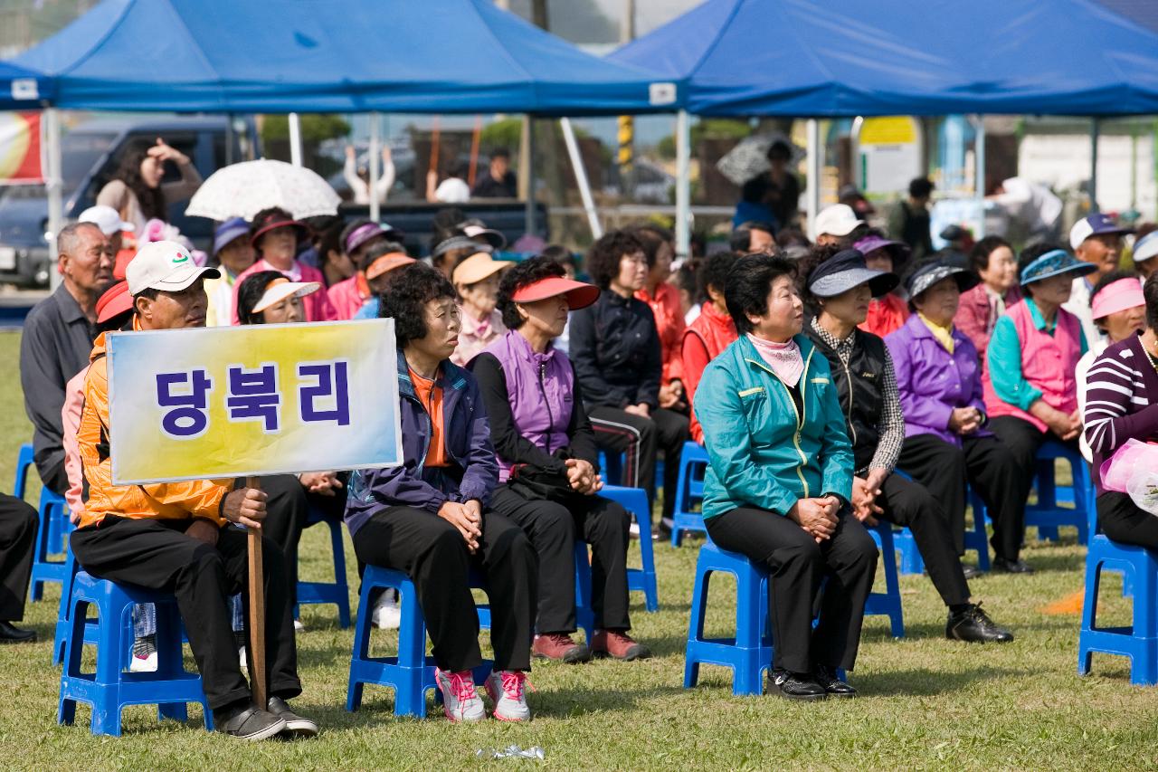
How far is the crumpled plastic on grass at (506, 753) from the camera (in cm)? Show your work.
Opposite edges: (476, 751), (544, 753)
Actual size ≈ 20.9 cm
Size in pixels = √((544 - 476)² + (753 - 751)²) = 68 px
Focal length ≈ 3480 px
Depth = focal length × actual size / size in pixels = 3480 × 20.9 / 68 = 1069.6 cm
